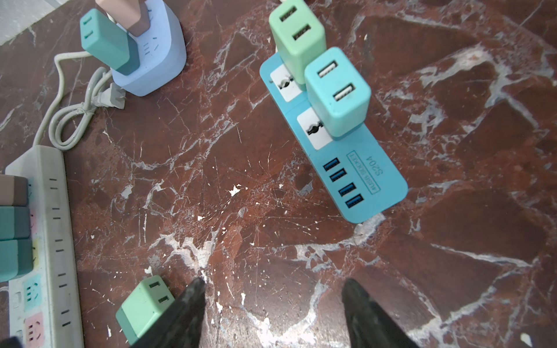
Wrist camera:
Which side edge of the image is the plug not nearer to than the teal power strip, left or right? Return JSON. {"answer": "right"}
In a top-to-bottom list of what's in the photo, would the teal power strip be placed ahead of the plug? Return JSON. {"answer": "yes"}
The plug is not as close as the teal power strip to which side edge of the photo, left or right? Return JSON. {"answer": "right"}
